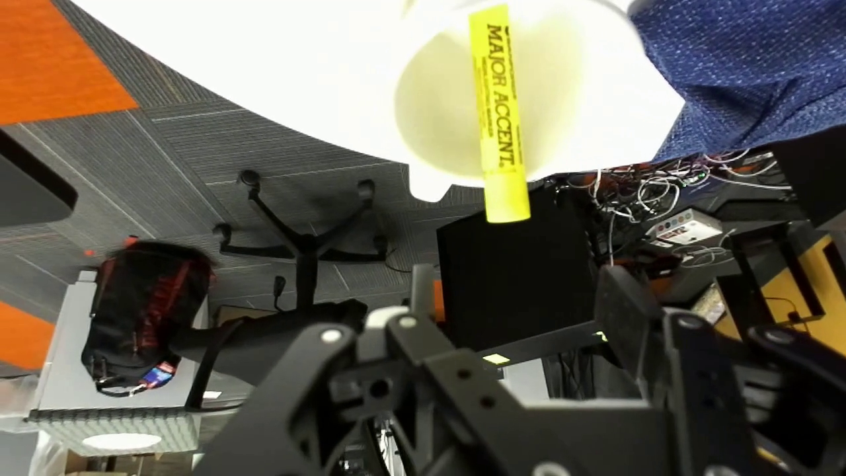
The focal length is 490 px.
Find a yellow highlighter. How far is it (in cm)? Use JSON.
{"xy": [499, 112], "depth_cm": 18.4}
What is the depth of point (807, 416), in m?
0.11
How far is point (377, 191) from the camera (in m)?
1.65
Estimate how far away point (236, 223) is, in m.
1.75
